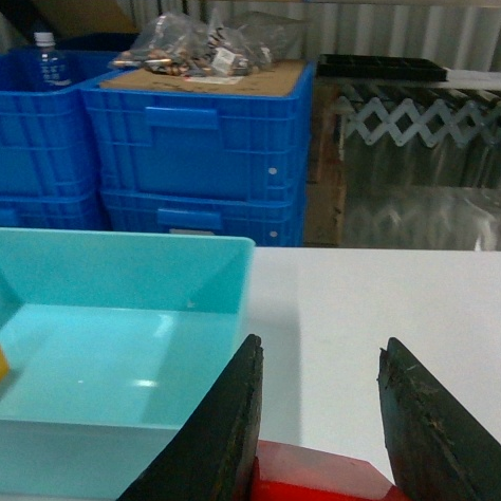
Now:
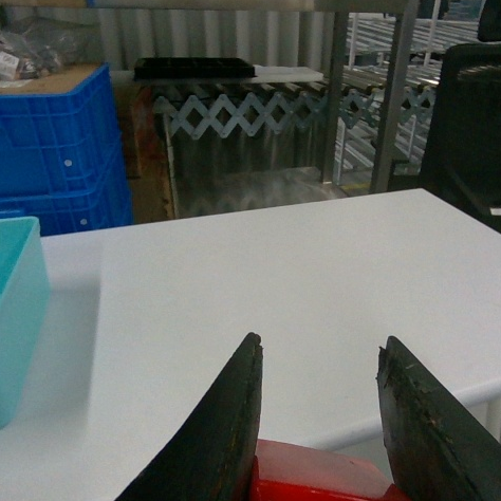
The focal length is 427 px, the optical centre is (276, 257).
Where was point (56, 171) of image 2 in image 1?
[259, 178]
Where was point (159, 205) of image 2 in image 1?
[330, 214]
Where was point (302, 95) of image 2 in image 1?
[500, 107]
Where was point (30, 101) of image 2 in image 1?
[251, 104]
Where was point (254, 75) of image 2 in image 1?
[444, 79]
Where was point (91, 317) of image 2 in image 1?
[293, 364]
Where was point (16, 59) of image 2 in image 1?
[232, 55]
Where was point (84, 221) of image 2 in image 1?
[273, 233]
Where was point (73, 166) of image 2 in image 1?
[276, 175]
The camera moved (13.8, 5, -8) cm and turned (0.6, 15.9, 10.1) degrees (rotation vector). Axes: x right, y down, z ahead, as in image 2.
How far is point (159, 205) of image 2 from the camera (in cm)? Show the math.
In image 1: (330, 214)
Lens distortion: small
Corrected for the turn = (330, 214) rotated by (-0.6, -15.9, -10.1) degrees = (203, 220)
Shift in x = 203 - 159 = 44 px
Pixels from centre = 203 - 276 = -73 px
Depth = (focal length · move right - pixels from centre · move ahead) / shift = (427 · 13.8 - (-73) · (-8)) / 44 = (5892.6 - 584) / 44 = 5308.6 / 44 = 120.7 cm
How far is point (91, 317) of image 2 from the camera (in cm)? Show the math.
In image 1: (293, 364)
Lens distortion: small
Corrected for the turn = (293, 364) rotated by (-0.6, -15.9, -10.1) degrees = (193, 377)
Shift in x = 193 - 91 = 102 px
Pixels from centre = 193 - 276 = -83 px
Depth = (focal length · move right - pixels from centre · move ahead) / shift = (427 · 13.8 - (-83) · (-8)) / 102 = (5892.6 - 664) / 102 = 5228.6 / 102 = 51.3 cm
